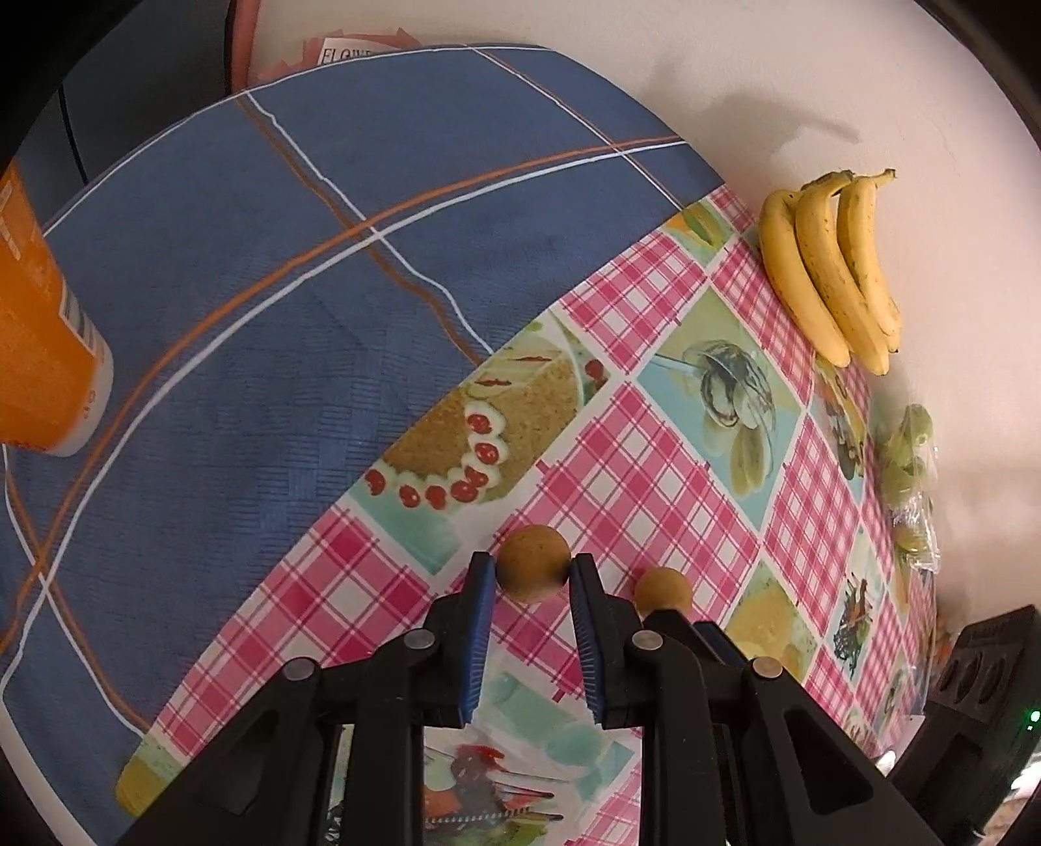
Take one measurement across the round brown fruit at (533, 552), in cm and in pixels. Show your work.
Real size ≈ 2.6 cm
Opposite edges: (533, 524), (533, 602)
Size in the image = 602 - 524 = 78 px
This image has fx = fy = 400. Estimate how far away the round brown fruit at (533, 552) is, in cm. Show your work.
Distance from the camera = focal length × real size / size in the image = 400 × 2.6 / 78 = 13.3 cm
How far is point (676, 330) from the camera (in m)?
0.208
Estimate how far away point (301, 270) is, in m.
0.134
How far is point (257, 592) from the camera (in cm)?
10.6
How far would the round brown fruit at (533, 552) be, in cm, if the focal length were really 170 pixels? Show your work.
Distance from the camera = focal length × real size / size in the image = 170 × 2.6 / 78 = 5.7 cm
